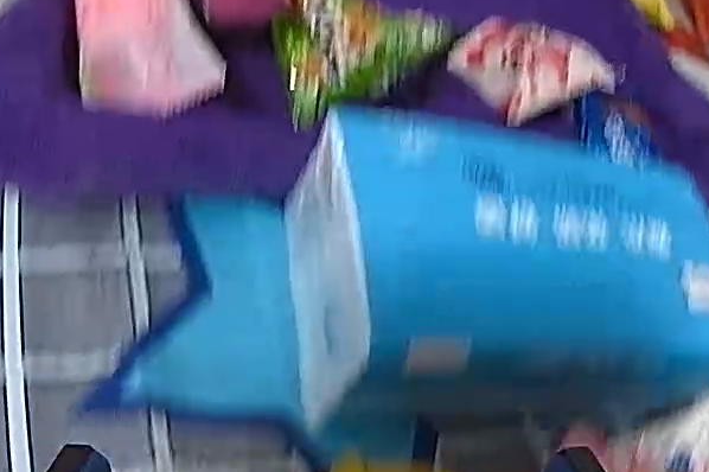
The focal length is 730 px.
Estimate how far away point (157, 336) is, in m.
0.220
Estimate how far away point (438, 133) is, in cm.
22.7
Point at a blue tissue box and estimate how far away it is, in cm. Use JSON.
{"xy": [470, 270], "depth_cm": 19.8}
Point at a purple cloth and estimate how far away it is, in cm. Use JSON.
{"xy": [21, 126], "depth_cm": 21.9}
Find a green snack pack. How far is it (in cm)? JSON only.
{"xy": [344, 45], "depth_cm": 27.6}
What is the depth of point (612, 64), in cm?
39.0
